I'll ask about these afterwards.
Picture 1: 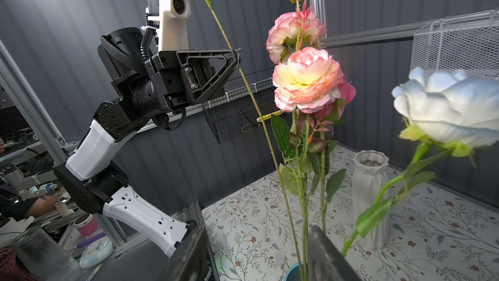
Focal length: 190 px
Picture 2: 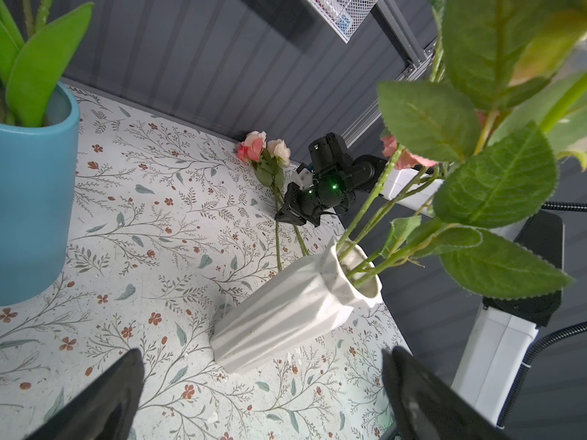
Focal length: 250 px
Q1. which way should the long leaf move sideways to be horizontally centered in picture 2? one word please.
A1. right

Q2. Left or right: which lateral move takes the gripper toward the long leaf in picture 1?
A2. right

